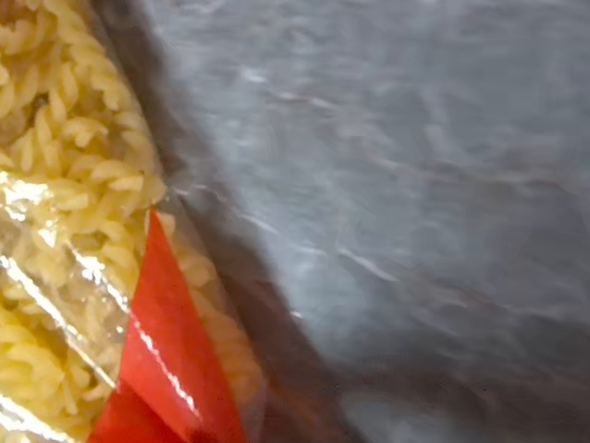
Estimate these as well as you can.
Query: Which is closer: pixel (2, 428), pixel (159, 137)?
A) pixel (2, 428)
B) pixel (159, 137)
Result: A) pixel (2, 428)
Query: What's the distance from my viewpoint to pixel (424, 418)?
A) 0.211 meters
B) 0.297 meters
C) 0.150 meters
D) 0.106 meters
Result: D) 0.106 meters
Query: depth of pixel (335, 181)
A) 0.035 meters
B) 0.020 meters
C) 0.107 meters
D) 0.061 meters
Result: C) 0.107 meters
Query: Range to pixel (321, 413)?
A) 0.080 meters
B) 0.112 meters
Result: B) 0.112 meters
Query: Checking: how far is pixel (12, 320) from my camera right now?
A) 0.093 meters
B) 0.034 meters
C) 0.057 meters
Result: A) 0.093 meters
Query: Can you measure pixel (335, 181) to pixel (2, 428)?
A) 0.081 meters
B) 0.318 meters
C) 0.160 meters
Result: A) 0.081 meters
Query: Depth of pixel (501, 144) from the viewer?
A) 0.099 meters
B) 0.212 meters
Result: A) 0.099 meters
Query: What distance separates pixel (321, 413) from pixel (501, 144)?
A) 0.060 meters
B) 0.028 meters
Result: A) 0.060 meters
